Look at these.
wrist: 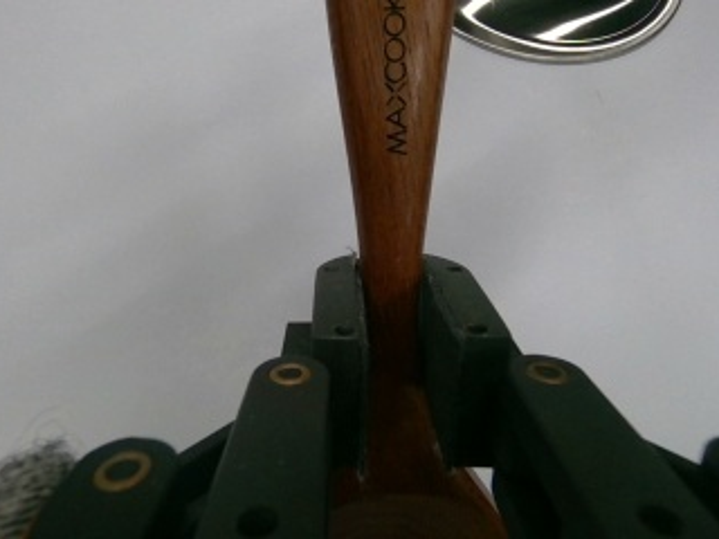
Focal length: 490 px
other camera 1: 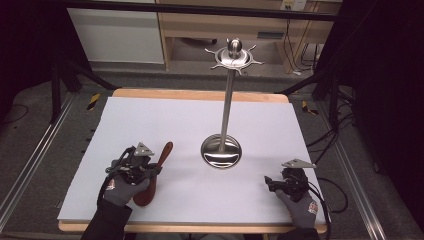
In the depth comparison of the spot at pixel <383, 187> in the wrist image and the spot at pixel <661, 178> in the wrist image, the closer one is the spot at pixel <383, 187> in the wrist image.
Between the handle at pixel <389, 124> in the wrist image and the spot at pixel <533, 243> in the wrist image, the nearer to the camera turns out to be the handle at pixel <389, 124> in the wrist image.
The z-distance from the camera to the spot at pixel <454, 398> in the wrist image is 7.8 centimetres.
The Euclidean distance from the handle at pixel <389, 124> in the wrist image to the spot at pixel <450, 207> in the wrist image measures 11.9 centimetres.
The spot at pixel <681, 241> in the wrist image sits 19.7 centimetres from the camera.
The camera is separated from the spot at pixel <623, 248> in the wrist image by 19.4 centimetres.
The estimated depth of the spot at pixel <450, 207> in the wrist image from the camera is 19.6 centimetres.
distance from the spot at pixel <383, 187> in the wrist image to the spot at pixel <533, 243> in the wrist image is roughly 12.5 centimetres
